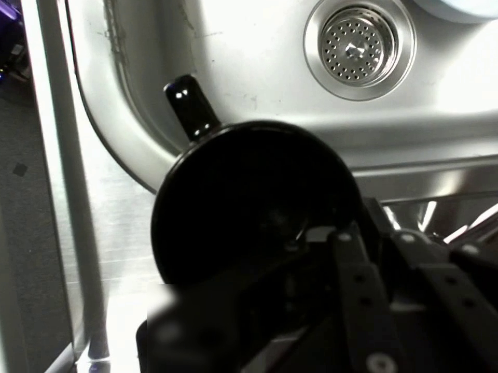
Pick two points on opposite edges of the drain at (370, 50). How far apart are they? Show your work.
Real span ≈ 12.1 cm
Edges: (305, 50), (414, 50)
Span in the image = 414 − 305 = 109 px
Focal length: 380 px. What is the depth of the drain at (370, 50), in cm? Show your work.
Distance = focal length × real span ÷ span in the image = 380 × 12.1 ÷ 109 = 42.2 cm
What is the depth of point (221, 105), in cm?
40.8
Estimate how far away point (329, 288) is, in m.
0.112
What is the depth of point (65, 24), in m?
0.245
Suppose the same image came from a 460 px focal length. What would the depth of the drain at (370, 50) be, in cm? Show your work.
Distance = focal length × real span ÷ span in the image = 460 × 12.1 ÷ 109 = 51.1 cm
